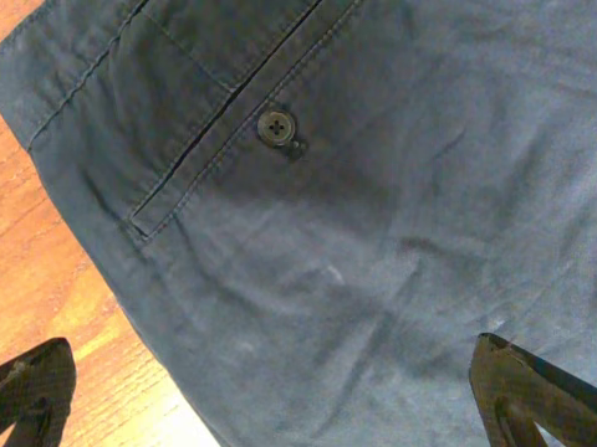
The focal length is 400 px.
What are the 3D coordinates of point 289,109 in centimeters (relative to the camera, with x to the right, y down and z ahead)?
(-0.4, -4.6, 16.4)

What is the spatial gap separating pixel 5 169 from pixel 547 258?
9.37 inches

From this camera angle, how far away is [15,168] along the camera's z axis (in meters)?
0.180

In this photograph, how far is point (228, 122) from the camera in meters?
0.164

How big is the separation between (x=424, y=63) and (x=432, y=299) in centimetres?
9.3

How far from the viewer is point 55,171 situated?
168 millimetres

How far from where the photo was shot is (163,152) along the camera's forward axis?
166 millimetres

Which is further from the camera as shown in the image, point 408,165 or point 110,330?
point 110,330

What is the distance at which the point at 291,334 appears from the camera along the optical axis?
16.9 centimetres

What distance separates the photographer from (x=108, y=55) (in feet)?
0.534

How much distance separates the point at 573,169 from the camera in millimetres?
158

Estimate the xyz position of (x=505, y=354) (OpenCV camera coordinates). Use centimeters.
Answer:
(4.2, 2.6, 8.4)

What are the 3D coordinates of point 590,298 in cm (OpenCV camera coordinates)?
(11.0, 2.9, 16.0)

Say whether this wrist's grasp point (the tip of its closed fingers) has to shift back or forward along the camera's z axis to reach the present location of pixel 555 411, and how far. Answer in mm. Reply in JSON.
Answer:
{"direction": "back", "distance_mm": 27}

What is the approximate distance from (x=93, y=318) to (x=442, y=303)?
0.509 feet

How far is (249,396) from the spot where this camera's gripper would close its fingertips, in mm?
86

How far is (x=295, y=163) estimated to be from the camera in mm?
165

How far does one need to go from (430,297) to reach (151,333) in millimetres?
120

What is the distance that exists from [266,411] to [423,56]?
0.159 metres

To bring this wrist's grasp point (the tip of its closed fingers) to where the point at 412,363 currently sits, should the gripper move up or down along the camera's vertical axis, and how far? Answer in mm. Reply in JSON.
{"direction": "down", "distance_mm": 22}

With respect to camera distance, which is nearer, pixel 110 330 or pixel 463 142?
pixel 463 142

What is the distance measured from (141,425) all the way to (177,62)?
16.6 centimetres

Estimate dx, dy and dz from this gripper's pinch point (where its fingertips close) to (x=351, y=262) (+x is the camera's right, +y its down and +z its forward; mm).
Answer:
(28, -19, 72)

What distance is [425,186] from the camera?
16.3cm
